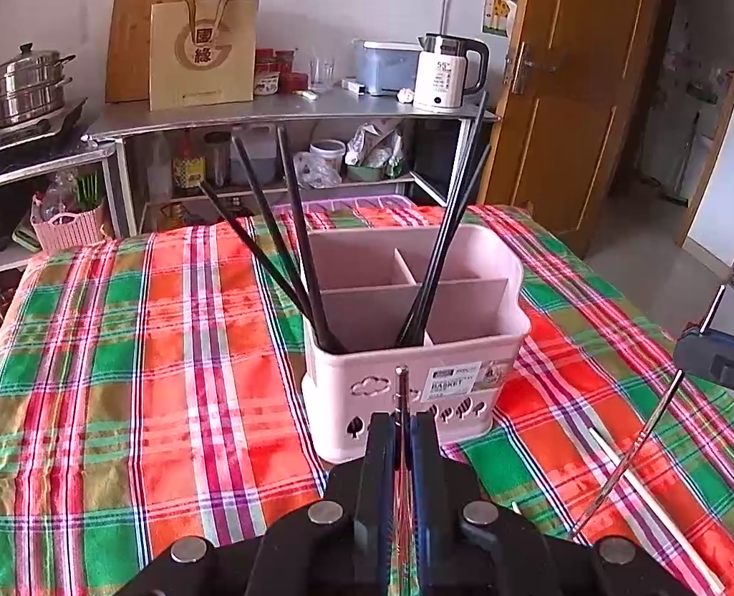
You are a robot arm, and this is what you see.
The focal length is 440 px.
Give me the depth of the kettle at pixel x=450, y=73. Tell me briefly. The depth at the kettle at pixel x=450, y=73 is 113.9 centimetres.
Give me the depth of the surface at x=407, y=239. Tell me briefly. The depth at the surface at x=407, y=239 is 32.7 centimetres.
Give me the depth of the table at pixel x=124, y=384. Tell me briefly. The depth at the table at pixel x=124, y=384 is 34.4 centimetres.
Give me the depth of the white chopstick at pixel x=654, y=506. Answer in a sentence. The depth at the white chopstick at pixel x=654, y=506 is 27.4 centimetres.
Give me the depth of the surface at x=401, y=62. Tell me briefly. The depth at the surface at x=401, y=62 is 129.2 centimetres.
